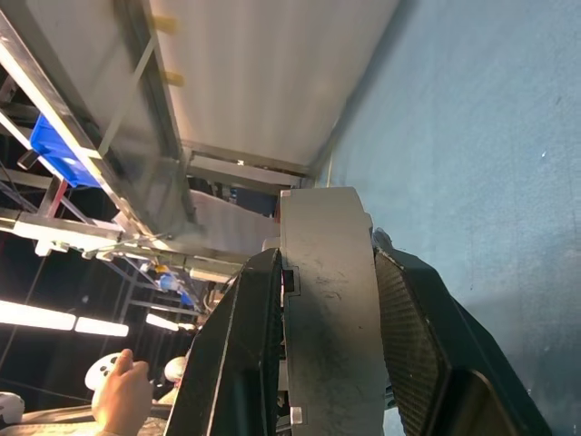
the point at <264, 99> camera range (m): 0.84
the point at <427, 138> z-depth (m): 0.34
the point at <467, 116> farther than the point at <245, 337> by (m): 0.21
